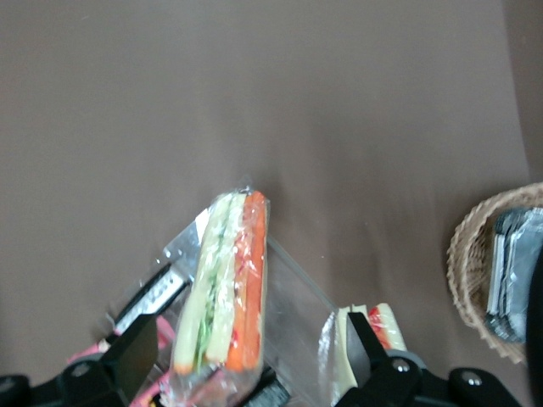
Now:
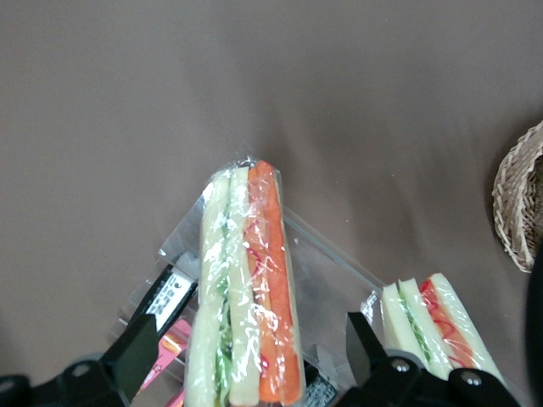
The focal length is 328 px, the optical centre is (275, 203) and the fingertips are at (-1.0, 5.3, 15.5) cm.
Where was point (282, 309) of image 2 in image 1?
[254, 300]
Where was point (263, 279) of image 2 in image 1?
[243, 276]
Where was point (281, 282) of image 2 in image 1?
[257, 281]
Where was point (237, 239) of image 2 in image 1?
[229, 244]
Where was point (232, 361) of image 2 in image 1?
[211, 328]
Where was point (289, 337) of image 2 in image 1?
[256, 320]
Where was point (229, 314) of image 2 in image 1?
[214, 296]
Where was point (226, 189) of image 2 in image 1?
[227, 208]
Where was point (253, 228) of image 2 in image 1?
[242, 238]
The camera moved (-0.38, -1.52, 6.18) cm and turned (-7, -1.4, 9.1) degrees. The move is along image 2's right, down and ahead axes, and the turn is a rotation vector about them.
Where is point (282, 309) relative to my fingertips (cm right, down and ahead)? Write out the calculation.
Match in image 1: (254, 300)
Lens distortion: small
Corrected for the turn = (254, 300) rotated by (7, 1.4, -9.1) degrees = (275, 259)
Shift in y = 259 - 309 = -50 px
Pixels from centre = 259 - 203 = 56 px
Depth = (focal length × move down - pixels from centre × move ahead) / shift = (328 × (-1.52) - 56 × 6.18) / (-50) = (-498.56 - 346.08) / (-50) = -844.64 / (-50) = 16.9 cm
Right of the camera = (x - centre x) × depth / focal length = (282 - 275) × 16.9 / 328 = 0.4 cm
Down from the camera = (y - centre y) × depth / focal length = (309 - 203) × 16.9 / 328 = 5.5 cm
From the fingertips = (right, down, depth) - fingertips = (0.4, 5.5, 16.9) - (-1.0, 5.3, 15.5) = (1.4, 0.2, 1.4) cm
Between the fingers? maybe
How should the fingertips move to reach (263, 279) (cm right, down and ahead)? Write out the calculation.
Match in image 1: (243, 276)
Lens distortion: small
Corrected for the turn = (243, 276) rotated by (7, 1.4, -9.1) degrees = (260, 238)
Shift in y = 238 - 279 = -41 px
Pixels from centre = 238 - 203 = 35 px
Depth = (focal length × move down - pixels from centre × move ahead) / shift = (328 × (-1.52) - 35 × 6.18) / (-41) = (-498.56 - 216.3) / (-41) = -714.86 / (-41) = 17.4 cm
Right of the camera = (x - centre x) × depth / focal length = (263 - 275) × 17.4 / 328 = -0.6 cm
Down from the camera = (y - centre y) × depth / focal length = (279 - 203) × 17.4 / 328 = 4.0 cm
From the fingertips = (right, down, depth) - fingertips = (-0.6, 4.0, 17.4) - (-1.0, 5.3, 15.5) = (0.4, -1.3, 1.9) cm
Between the fingers? no
